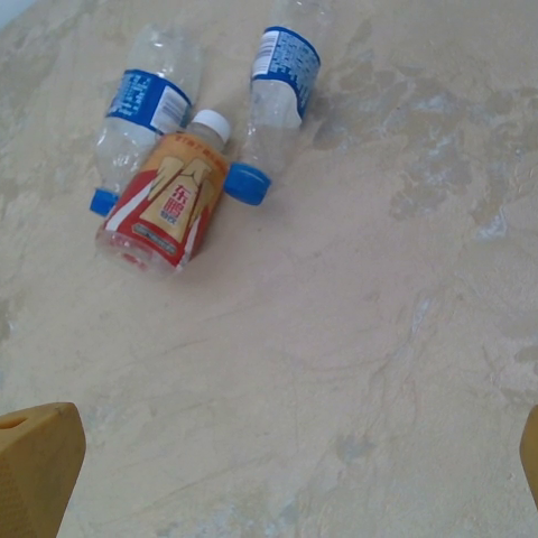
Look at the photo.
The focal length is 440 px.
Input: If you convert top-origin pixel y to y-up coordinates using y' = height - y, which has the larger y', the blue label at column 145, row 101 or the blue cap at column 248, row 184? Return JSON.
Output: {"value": "the blue label"}
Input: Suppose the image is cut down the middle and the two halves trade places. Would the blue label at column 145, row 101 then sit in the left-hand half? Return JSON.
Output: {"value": "no"}
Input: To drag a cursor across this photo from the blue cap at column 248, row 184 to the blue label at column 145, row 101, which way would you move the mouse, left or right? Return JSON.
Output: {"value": "left"}
